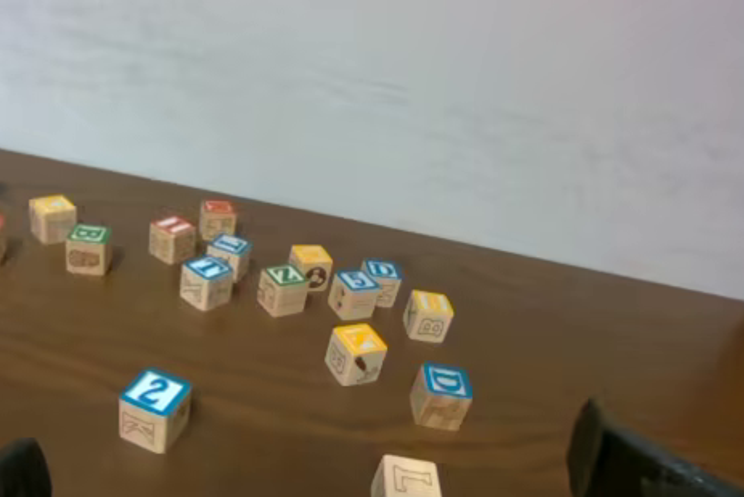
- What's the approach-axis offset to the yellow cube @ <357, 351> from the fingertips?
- about 23.2 centimeters
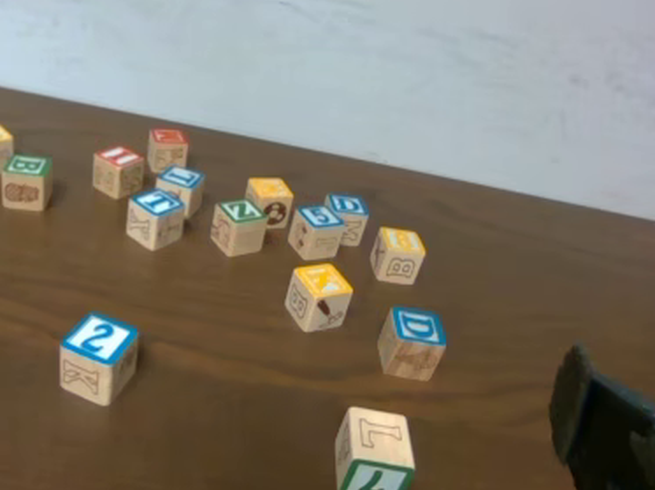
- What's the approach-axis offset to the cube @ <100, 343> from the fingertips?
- about 16.4 centimeters
